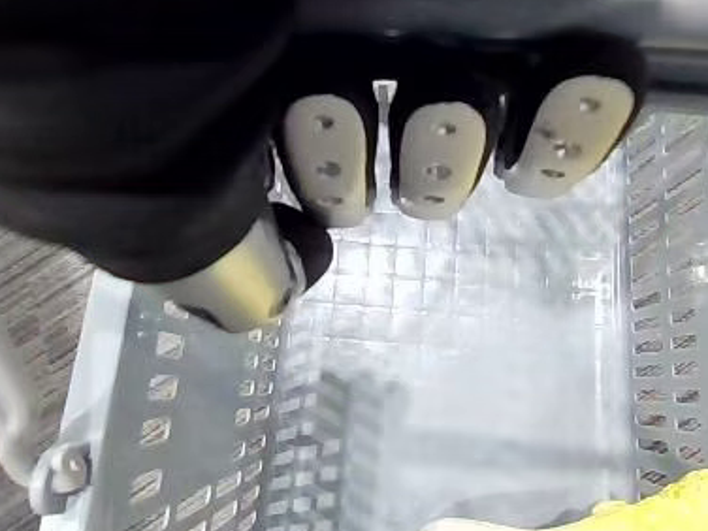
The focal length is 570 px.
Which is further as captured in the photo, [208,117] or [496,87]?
[496,87]

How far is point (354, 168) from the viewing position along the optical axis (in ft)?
0.299

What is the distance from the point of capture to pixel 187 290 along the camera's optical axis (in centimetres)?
8.7

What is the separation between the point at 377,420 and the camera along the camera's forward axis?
1.098 ft

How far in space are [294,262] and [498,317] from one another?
0.261 metres

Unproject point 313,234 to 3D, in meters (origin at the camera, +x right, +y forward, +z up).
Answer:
(-0.008, 0.110, 0.006)

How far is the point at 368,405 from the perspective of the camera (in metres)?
0.336

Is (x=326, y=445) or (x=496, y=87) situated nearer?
(x=496, y=87)

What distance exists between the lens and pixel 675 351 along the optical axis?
297 mm

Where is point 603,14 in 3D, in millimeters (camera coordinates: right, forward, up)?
(32, 73, 33)

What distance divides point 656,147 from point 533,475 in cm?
19.4

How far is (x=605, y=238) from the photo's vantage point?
13.85 inches

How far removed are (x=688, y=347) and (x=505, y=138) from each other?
0.812 ft

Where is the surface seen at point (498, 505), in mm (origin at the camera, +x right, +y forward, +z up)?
(79, 322, -132)

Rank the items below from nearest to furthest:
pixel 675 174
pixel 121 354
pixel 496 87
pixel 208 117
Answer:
pixel 208 117, pixel 496 87, pixel 121 354, pixel 675 174

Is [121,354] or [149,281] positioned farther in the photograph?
[121,354]

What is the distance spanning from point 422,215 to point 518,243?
0.870ft

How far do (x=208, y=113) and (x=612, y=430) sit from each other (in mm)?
332

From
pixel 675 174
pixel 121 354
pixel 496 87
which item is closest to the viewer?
pixel 496 87

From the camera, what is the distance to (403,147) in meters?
0.088

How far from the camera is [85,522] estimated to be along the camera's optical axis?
16.3cm

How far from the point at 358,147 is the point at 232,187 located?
23 millimetres

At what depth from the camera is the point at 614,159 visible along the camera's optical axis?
0.362 meters
